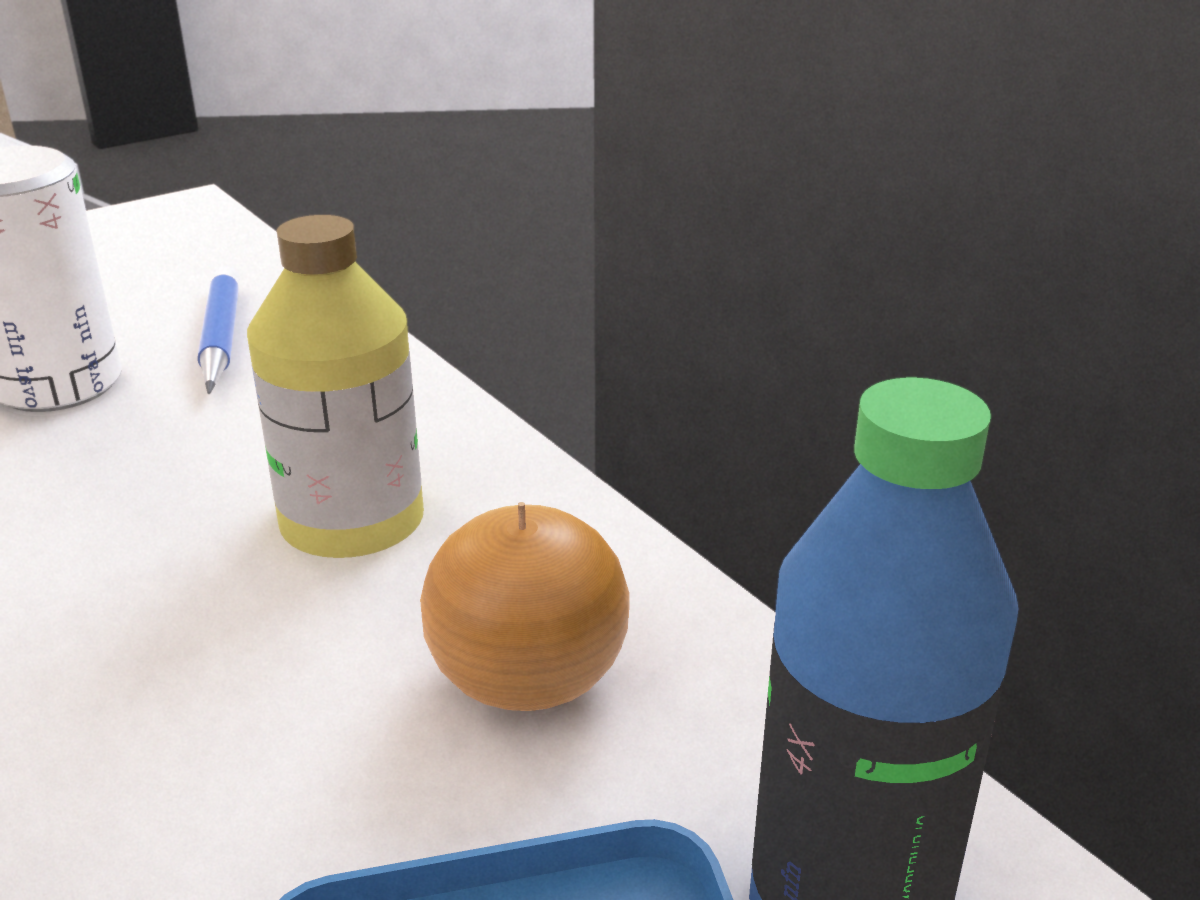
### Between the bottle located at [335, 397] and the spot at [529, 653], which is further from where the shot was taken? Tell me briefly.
the bottle located at [335, 397]

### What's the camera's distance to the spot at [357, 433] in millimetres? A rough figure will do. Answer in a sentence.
It's 510 millimeters away.

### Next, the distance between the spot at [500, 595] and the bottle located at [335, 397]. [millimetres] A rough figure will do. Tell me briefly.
Estimated: 128 millimeters.

